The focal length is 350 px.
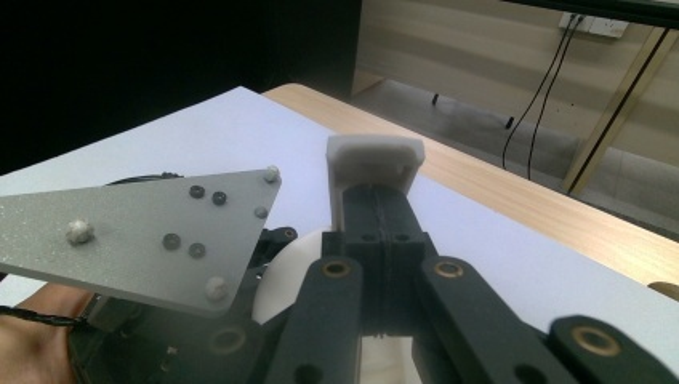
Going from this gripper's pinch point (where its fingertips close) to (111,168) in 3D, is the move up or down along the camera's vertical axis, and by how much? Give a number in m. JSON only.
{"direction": "up", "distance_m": 0.031}

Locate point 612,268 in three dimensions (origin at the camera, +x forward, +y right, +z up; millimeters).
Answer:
(308, 244, -68)

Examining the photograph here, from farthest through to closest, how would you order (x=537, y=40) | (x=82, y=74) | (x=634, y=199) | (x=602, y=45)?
(x=634, y=199)
(x=537, y=40)
(x=602, y=45)
(x=82, y=74)

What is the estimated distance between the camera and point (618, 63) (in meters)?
1.08

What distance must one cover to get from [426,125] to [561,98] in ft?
2.15

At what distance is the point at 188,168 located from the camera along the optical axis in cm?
36.7

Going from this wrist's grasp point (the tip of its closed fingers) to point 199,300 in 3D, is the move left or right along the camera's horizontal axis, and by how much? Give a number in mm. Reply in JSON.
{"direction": "left", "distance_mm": 44}

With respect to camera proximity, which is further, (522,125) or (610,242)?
(522,125)

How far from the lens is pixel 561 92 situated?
1.22m

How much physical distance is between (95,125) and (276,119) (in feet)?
1.63

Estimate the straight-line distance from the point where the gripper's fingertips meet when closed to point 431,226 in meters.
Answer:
0.21

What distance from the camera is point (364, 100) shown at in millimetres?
1991

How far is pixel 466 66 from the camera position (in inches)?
52.92

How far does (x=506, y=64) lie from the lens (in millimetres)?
1259

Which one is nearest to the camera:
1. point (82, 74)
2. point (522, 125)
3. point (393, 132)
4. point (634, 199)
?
point (393, 132)

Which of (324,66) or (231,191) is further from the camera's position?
(324,66)

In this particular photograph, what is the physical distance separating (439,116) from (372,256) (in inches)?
74.96

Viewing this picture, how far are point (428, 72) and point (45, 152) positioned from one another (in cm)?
129.9

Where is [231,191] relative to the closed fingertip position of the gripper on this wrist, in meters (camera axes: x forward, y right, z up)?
(0.003, -0.045, 0.007)

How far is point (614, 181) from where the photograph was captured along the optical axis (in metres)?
1.47

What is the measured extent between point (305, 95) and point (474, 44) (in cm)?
100.0

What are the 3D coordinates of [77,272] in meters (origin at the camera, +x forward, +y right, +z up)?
(0.078, -0.059, -0.018)

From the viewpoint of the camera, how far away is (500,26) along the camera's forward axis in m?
1.20

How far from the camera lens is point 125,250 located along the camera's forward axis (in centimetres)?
8.6

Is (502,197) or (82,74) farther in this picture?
(82,74)

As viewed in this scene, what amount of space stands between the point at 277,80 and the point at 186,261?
1.02 m

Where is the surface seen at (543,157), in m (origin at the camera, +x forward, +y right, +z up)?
(1.576, 0.931, 0.154)
